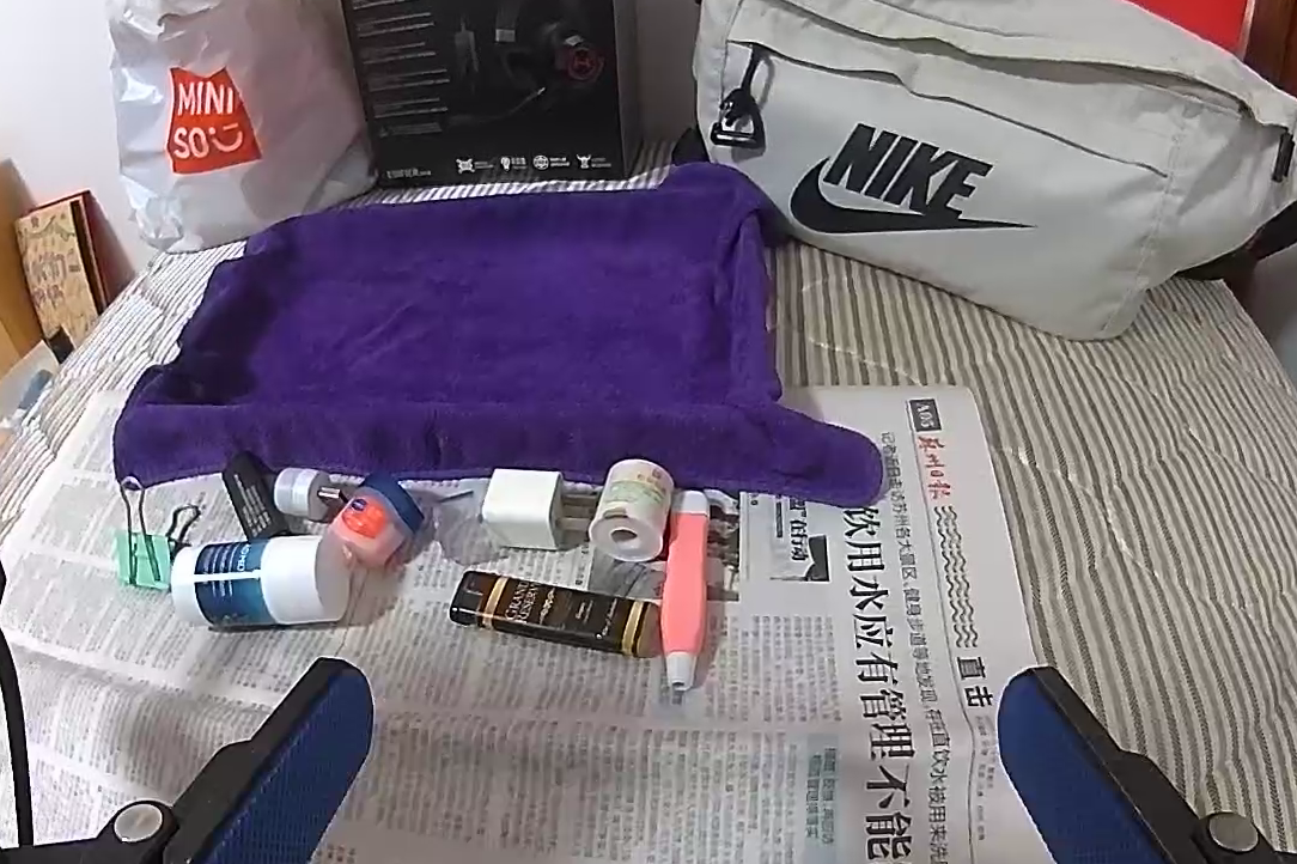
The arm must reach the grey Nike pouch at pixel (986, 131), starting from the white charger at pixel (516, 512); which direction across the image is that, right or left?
right
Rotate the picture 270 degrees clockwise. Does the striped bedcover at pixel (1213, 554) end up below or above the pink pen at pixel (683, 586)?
above
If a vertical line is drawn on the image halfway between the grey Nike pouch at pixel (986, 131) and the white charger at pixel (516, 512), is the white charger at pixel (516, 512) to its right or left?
left
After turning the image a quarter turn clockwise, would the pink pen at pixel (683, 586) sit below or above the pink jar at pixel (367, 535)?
below
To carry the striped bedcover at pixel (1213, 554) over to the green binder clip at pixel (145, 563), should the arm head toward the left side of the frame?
yes
